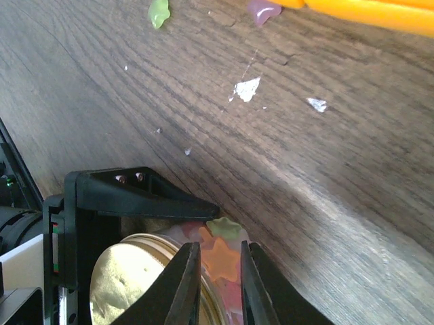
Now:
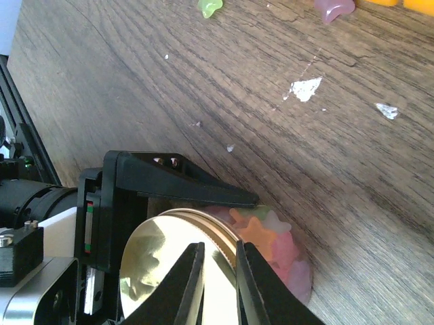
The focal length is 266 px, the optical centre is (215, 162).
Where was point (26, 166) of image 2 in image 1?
[8, 184]
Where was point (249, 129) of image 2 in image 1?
[203, 132]
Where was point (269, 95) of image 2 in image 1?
[217, 97]
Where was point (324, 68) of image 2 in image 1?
[261, 68]
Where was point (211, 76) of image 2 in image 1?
[165, 83]
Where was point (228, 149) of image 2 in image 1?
[186, 153]
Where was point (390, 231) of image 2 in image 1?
[329, 218]
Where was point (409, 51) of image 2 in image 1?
[331, 47]
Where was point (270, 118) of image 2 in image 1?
[220, 119]
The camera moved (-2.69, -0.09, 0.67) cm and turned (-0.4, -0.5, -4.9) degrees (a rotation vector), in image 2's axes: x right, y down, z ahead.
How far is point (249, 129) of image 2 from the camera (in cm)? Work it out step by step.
Same point in image 1: (203, 132)
Lens distortion: small
Corrected for the turn = (203, 132) rotated by (0.4, 0.5, 4.9) degrees = (208, 129)
Disparity in x = 208 − 249 = -41 px
Pixels from centre = 208 − 215 = -7 px
Depth = (focal length × move right − pixels from centre × move ahead) / disparity = (266 × (-2.69) − (-7) × 0.67) / (-41) = (-715.54 − (-4.69)) / (-41) = -710.85 / (-41) = 17.3 cm
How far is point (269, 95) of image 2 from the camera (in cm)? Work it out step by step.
Same point in image 1: (217, 97)
Lens distortion: small
Corrected for the turn = (217, 97) rotated by (0.4, 0.5, 4.9) degrees = (225, 96)
Disparity in x = 225 − 269 = -44 px
Pixels from centre = 225 − 215 = 10 px
Depth = (focal length × move right − pixels from centre × move ahead) / disparity = (266 × (-2.69) − 10 × 0.67) / (-44) = (-715.54 − 6.7) / (-44) = -722.24 / (-44) = 16.4 cm
